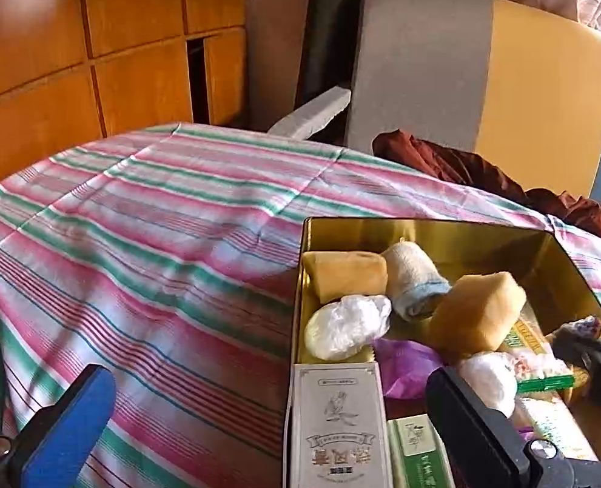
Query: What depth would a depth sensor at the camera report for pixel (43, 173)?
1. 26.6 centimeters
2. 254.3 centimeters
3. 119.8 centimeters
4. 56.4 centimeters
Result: 4
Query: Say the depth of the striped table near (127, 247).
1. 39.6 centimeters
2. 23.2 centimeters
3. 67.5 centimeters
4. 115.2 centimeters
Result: 1
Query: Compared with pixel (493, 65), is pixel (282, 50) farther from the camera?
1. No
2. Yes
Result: 2
